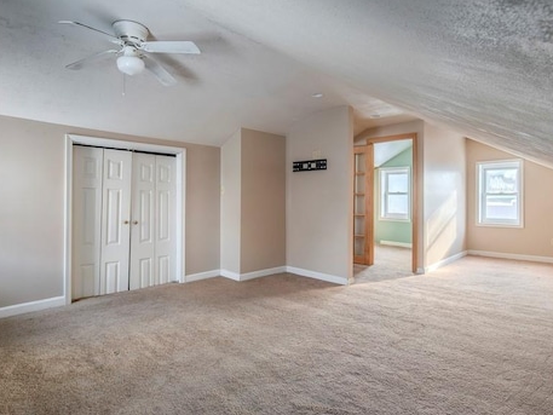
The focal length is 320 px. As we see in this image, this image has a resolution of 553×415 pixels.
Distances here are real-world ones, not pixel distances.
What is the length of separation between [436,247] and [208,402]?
518 centimetres

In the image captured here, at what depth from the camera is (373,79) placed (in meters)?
2.51

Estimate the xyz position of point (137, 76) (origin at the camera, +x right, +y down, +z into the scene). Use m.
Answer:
(-1.48, -1.39, 3.34)

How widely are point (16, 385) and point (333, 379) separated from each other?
2219 millimetres

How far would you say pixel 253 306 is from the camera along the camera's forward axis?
391cm

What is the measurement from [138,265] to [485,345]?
419 centimetres

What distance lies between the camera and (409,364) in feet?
8.58

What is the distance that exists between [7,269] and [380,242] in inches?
319

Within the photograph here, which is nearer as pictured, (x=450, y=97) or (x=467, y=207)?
(x=450, y=97)

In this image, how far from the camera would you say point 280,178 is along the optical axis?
5.65 metres

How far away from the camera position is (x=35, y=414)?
6.35 ft

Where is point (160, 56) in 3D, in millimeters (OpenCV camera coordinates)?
(-1109, -1440, 2994)

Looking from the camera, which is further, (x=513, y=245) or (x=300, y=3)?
(x=513, y=245)

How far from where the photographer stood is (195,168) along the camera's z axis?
5088 mm

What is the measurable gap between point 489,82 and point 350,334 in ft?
8.12

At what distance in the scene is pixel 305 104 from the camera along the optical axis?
478 cm

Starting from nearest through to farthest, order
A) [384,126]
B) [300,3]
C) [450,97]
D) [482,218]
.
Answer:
[300,3] < [450,97] < [384,126] < [482,218]

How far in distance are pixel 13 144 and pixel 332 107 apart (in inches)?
164

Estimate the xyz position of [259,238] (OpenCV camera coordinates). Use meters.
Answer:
(-0.29, 0.51, 5.34)

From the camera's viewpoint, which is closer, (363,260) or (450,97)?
(450,97)

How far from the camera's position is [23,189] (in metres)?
3.53

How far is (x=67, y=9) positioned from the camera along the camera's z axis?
2290 millimetres

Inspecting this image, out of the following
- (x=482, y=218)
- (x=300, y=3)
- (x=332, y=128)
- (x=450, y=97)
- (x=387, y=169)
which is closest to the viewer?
(x=300, y=3)
